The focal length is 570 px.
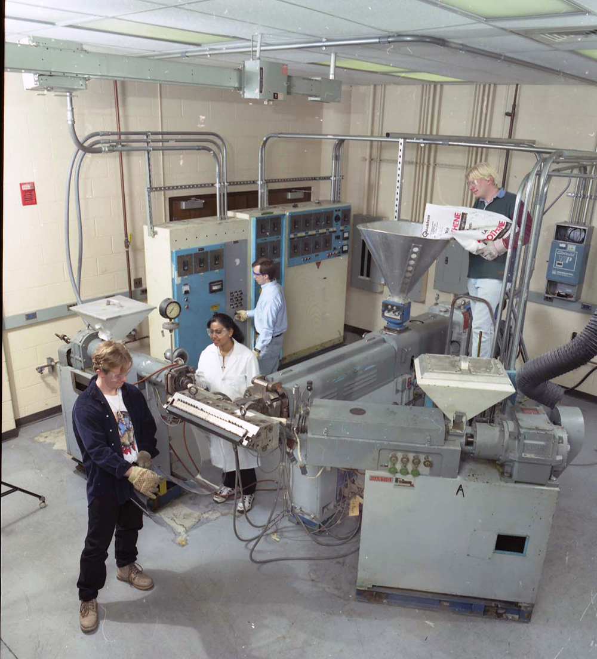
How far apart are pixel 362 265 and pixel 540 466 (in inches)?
179

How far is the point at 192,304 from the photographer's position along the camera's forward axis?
5.18 m

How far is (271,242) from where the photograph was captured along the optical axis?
18.8ft

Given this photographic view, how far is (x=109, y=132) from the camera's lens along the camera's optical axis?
4633 mm

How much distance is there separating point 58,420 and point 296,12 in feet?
12.9

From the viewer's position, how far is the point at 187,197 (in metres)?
5.75

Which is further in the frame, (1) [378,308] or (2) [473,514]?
(1) [378,308]

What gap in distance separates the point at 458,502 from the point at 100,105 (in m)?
4.23

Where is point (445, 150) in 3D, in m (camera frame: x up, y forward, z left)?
(1.93, 6.13, -1.58)

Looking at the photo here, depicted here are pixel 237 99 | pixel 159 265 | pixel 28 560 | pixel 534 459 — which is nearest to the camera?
pixel 534 459

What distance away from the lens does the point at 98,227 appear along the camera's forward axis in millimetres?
5078

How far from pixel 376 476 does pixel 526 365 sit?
0.96 meters

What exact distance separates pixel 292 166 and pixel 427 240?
373 centimetres

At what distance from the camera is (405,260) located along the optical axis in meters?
3.57

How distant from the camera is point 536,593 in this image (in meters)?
3.01

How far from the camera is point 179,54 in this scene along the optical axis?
14.5ft

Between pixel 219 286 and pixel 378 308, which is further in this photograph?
pixel 378 308

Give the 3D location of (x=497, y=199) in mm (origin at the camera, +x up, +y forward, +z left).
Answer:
(913, 3980, -1390)

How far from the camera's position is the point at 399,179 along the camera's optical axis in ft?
12.5

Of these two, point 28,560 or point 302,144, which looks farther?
point 302,144

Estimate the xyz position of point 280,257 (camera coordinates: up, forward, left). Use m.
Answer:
(0.74, 5.88, 0.19)

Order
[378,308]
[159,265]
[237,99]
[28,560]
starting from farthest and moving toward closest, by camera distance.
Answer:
[378,308]
[237,99]
[159,265]
[28,560]

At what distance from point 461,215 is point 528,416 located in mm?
1317
